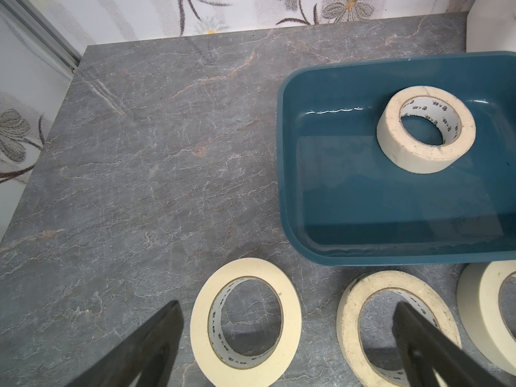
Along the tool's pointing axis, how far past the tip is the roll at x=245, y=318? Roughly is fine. 10 centimeters from the fingertips.
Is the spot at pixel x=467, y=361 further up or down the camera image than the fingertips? The spot at pixel x=467, y=361 is further down in the camera image.
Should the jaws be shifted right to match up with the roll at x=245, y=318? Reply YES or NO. NO
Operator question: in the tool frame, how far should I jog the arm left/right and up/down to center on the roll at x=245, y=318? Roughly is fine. The sideways and vertical offset from the gripper's axis to the roll at x=245, y=318 is 5 centimeters to the left and 15 centimeters down.
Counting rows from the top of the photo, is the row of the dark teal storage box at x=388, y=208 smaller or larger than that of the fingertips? The row number is smaller for the dark teal storage box at x=388, y=208.
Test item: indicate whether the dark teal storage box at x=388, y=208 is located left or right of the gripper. right
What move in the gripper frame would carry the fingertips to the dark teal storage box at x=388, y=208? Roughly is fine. The gripper should go 14 centimeters to the right, 6 centimeters down and 18 centimeters forward.
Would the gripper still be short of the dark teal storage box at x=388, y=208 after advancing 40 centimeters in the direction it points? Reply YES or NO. NO
